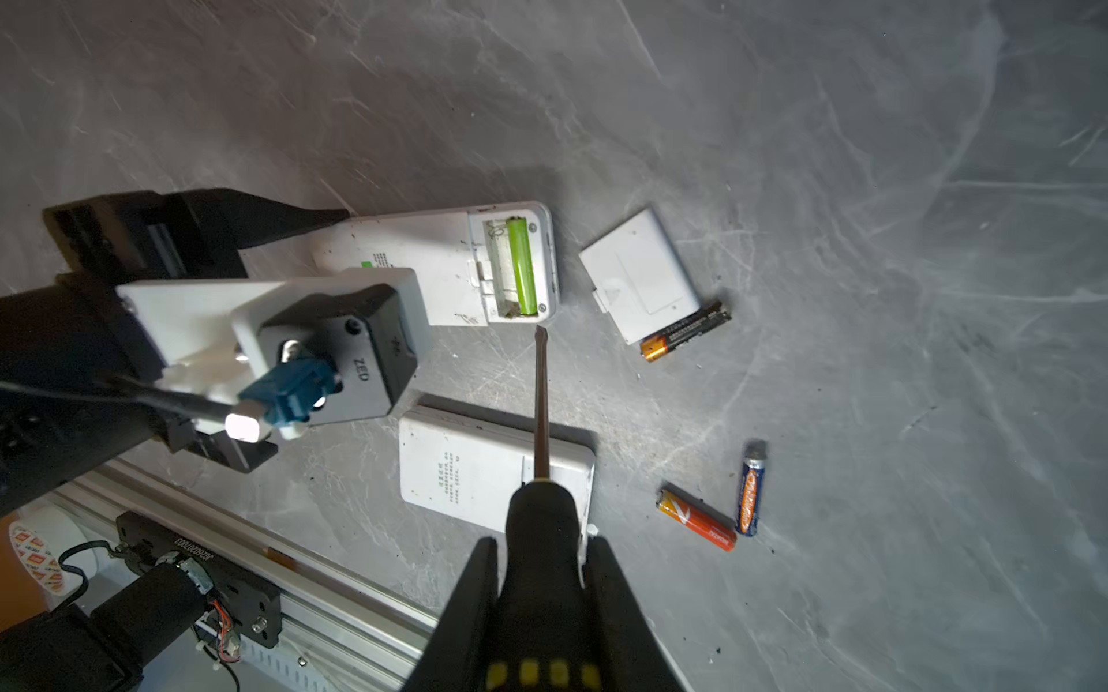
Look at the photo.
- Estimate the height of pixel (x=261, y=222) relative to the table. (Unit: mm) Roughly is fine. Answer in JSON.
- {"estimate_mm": 73}
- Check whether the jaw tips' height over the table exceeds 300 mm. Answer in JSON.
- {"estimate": false}
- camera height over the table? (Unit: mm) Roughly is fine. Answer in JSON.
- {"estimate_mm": 196}
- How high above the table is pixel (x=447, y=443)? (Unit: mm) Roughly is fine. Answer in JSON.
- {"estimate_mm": 17}
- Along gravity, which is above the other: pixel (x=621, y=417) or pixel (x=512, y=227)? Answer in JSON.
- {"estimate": "pixel (x=512, y=227)"}
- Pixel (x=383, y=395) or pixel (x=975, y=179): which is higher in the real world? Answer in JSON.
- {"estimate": "pixel (x=383, y=395)"}
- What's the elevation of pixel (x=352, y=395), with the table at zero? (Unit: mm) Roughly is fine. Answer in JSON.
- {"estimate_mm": 116}
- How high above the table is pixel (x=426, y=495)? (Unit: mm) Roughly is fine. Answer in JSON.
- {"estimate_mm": 18}
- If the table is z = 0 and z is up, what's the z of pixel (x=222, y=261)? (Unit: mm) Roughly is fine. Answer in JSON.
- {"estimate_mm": 92}
